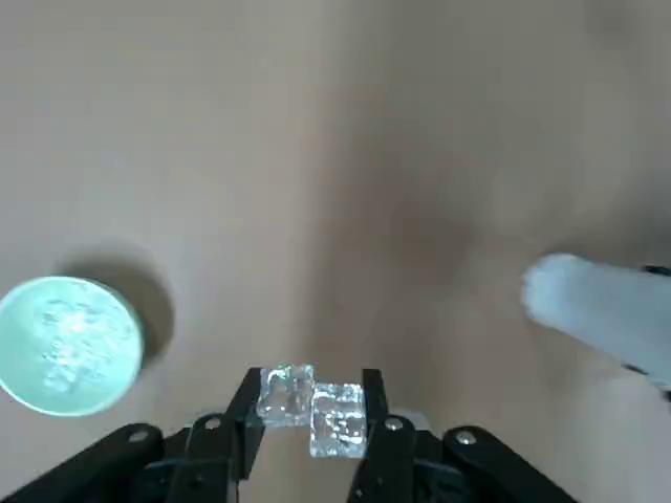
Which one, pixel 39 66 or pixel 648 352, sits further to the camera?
pixel 39 66

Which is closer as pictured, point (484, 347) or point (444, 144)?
point (444, 144)

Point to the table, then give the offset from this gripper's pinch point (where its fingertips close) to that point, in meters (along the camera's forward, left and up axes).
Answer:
(210, 190), offset (0.266, 0.124, 0.121)

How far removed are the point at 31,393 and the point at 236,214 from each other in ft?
0.86

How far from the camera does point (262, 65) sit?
0.41 m

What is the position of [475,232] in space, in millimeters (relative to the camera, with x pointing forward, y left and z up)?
(455, -155, 28)

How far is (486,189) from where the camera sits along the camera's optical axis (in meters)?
0.45

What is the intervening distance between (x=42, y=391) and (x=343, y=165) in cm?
37.7

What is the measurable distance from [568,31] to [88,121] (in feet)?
1.68

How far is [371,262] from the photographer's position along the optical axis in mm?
448

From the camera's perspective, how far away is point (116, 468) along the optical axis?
0.09m

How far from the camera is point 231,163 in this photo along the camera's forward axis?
1.382 feet

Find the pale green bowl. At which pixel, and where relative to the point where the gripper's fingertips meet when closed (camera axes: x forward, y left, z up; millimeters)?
(72, 346), offset (254, 261, -40)

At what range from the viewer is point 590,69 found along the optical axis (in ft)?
1.46

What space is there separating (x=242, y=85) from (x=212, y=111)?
4.1 centimetres

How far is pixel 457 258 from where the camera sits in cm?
45.7

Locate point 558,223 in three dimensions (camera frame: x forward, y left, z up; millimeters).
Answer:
(463, -253, 39)

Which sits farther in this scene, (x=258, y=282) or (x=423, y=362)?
(x=423, y=362)

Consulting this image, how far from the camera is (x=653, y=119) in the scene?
459 mm
